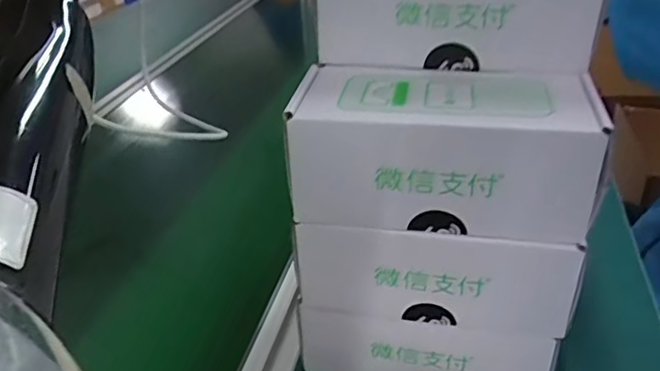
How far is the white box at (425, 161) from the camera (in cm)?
38.4
